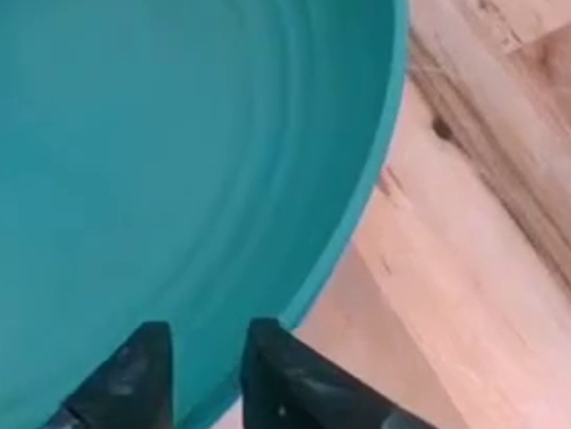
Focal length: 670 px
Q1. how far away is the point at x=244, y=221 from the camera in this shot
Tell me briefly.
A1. Close to 15.5 cm.

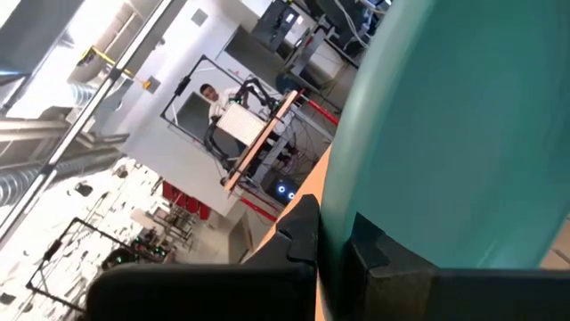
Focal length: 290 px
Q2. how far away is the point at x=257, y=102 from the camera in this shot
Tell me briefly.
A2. Close to 334.9 cm.

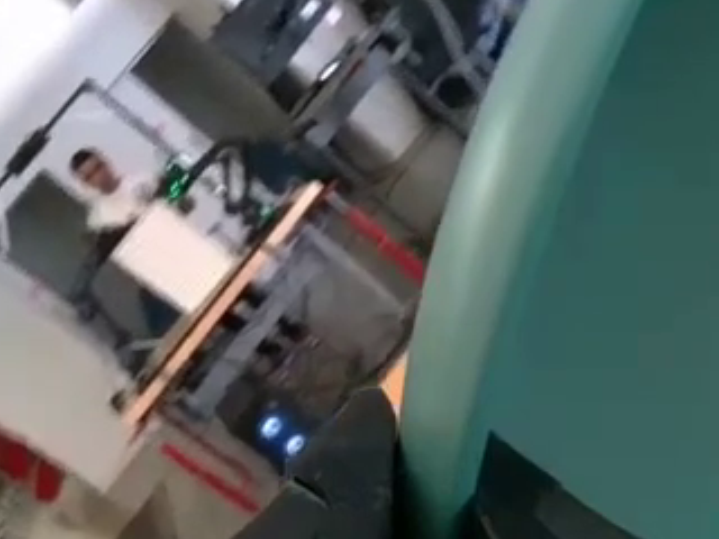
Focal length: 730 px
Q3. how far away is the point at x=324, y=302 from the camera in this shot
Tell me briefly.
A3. Close to 344.5 cm.

